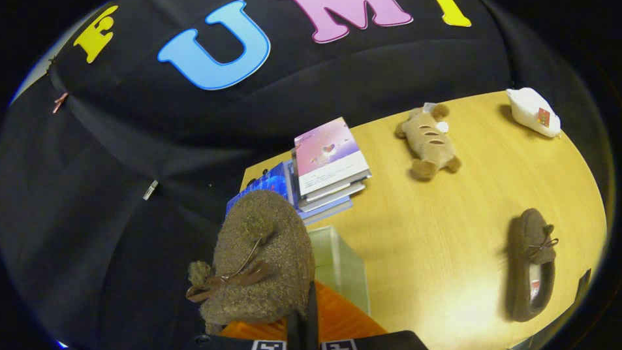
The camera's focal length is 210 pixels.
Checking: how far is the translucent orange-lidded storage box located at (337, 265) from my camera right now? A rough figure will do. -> 23 centimetres
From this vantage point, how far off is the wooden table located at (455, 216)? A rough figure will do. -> 35 centimetres
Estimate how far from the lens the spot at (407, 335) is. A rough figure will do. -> 5 centimetres
